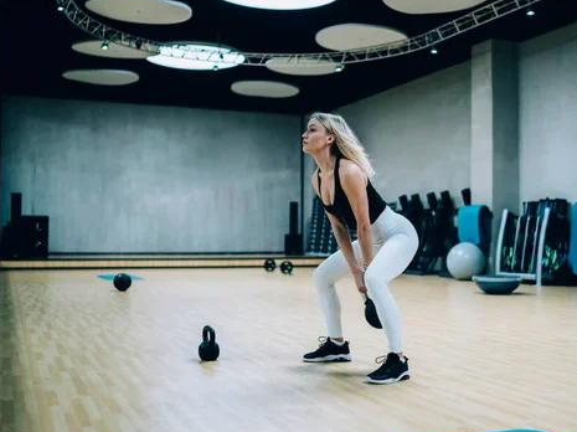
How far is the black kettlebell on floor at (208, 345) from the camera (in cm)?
336.3
